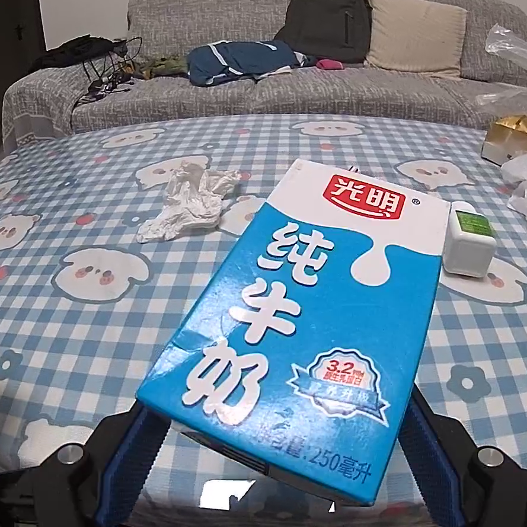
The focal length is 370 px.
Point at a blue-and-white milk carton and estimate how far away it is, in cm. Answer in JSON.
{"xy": [299, 319], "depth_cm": 9.7}
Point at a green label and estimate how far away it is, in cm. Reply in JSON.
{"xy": [475, 223], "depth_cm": 27.4}
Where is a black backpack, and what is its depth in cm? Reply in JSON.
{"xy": [326, 19], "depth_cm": 116.2}
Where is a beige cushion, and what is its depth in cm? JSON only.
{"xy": [415, 34], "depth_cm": 113.8}
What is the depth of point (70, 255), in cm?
31.8
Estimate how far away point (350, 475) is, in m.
0.072
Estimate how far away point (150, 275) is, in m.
0.295
